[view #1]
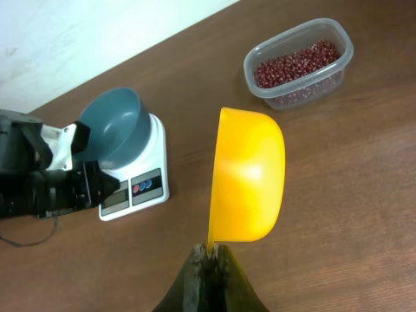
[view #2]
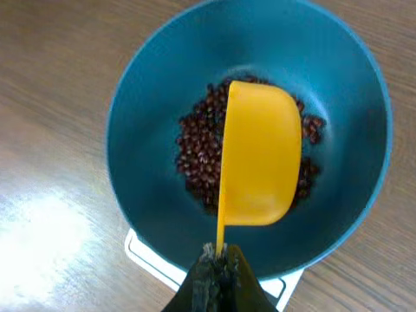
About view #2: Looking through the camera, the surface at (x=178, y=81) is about 221 mm away.
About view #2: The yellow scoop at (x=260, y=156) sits 98 mm from the camera.
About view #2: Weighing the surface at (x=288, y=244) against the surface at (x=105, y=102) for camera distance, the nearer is the surface at (x=288, y=244).
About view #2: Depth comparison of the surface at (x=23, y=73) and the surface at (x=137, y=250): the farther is the surface at (x=23, y=73).
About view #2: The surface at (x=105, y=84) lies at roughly 330 mm from the camera.
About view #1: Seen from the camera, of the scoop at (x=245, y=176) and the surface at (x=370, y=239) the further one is the surface at (x=370, y=239).
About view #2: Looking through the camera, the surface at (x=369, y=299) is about 210 mm away.
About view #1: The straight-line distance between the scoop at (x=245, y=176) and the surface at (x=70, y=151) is 364 mm.
